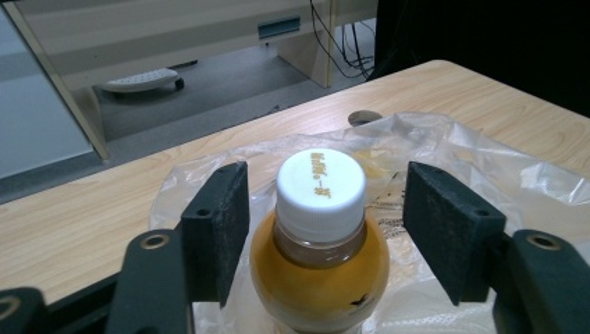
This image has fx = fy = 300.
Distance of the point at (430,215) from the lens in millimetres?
86
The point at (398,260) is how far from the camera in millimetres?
248
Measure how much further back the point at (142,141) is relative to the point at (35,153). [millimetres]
238
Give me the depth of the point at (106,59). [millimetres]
1114
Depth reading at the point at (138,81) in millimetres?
1589
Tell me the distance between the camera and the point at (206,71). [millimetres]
1905
